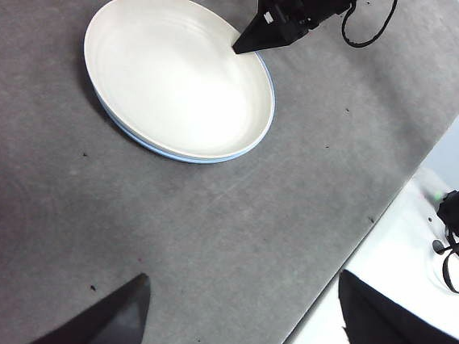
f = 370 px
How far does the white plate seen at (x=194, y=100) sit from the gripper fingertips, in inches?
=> The gap is 13 in.
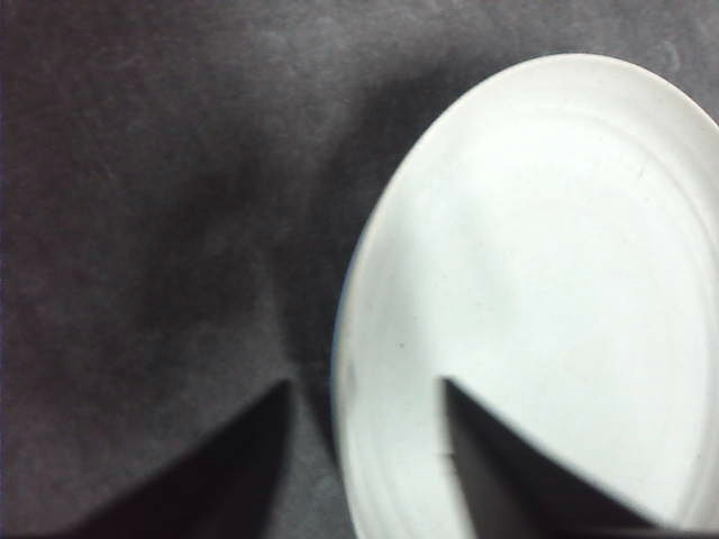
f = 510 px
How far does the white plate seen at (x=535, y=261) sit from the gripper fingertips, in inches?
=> The gap is 4 in.
